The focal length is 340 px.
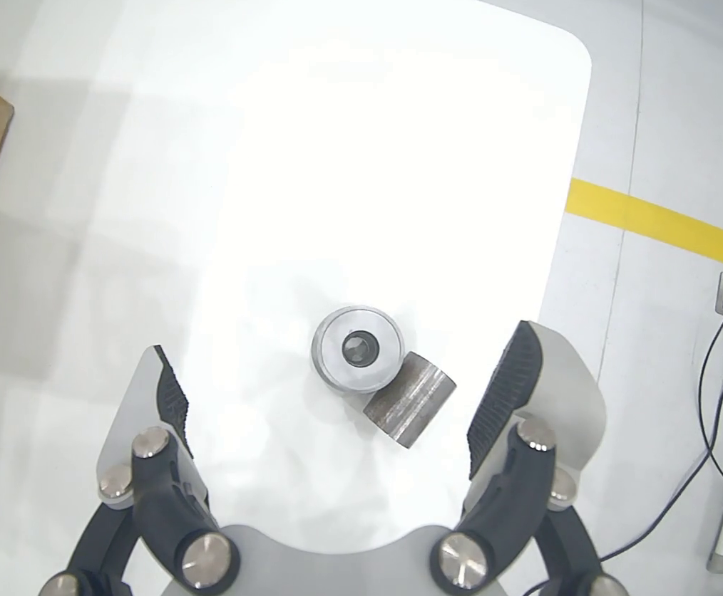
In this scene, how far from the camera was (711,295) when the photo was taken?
2.823 feet

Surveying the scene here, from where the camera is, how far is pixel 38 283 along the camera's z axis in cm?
23.3

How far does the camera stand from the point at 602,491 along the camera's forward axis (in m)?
0.755

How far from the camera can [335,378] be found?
0.179 meters

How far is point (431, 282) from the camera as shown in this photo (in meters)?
0.250

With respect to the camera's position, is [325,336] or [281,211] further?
[281,211]

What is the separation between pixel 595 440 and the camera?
0.270 feet

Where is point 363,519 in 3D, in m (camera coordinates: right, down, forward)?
(0.000, 0.152, 0.225)

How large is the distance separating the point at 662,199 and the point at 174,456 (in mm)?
1248

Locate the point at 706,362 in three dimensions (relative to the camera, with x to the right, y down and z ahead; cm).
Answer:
(86.7, 16.3, 83.8)

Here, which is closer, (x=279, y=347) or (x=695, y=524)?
(x=279, y=347)

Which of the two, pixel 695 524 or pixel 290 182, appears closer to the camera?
pixel 290 182

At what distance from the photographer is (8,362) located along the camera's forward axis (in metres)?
0.226

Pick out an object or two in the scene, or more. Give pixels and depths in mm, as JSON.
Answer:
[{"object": "white bench", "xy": [334, 112], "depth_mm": 260}, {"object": "short silver metal cylinder", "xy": [356, 358], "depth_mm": 189}, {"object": "darker grey metal cylinder", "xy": [410, 399], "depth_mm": 206}]

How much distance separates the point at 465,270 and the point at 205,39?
0.268 metres

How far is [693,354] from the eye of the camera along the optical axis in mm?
828

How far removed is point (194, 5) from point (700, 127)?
4.505 feet

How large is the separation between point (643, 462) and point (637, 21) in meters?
1.281
